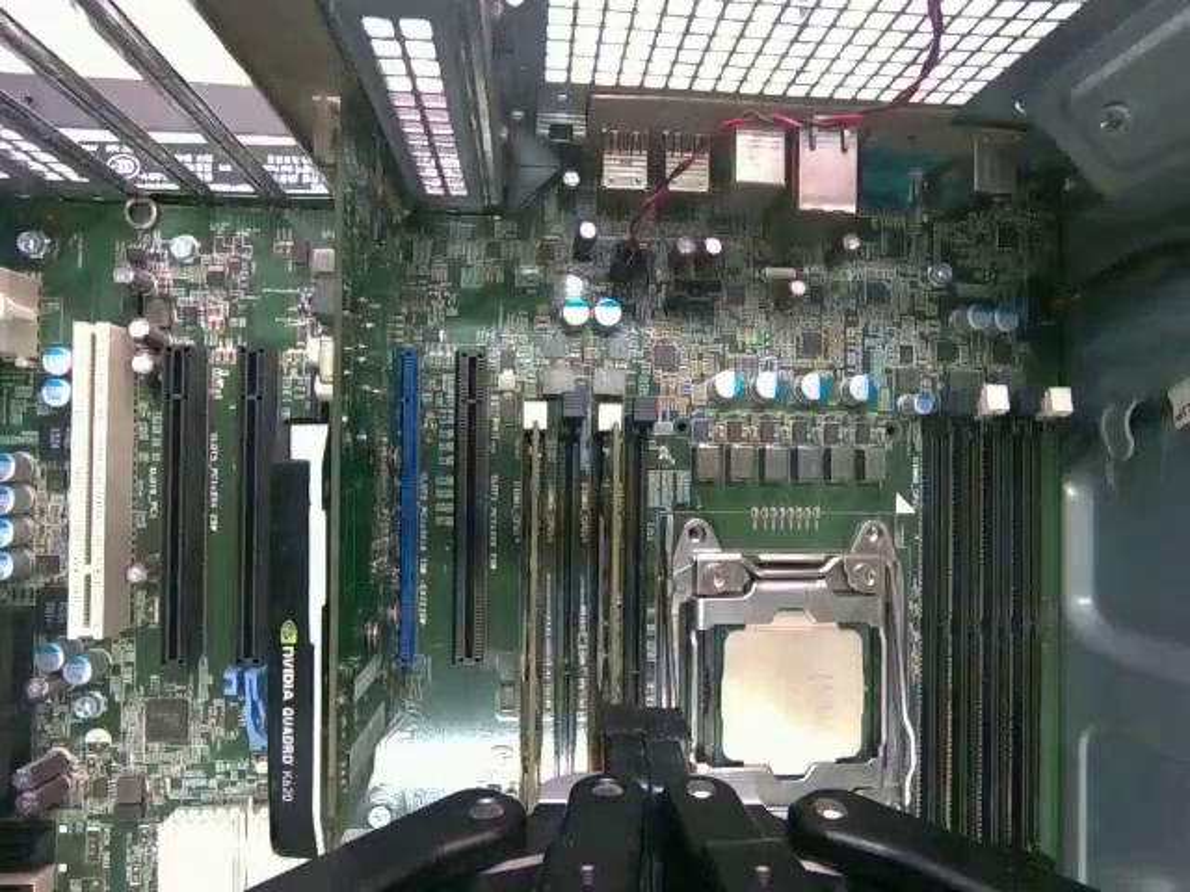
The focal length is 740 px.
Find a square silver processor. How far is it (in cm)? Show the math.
Pixel: (793, 690)
Edge pixels: (793, 612), (793, 772)
Apparent span = 772 - 612 = 160 px
Physical span ≈ 4.8 cm
Depth = focal length × physical span / apparent span = 740 × 4.8 / 160 = 22.2 cm
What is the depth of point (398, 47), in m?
0.13
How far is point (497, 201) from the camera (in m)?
0.21
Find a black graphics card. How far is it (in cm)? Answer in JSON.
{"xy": [290, 630], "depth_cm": 14.7}
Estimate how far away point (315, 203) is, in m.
0.21
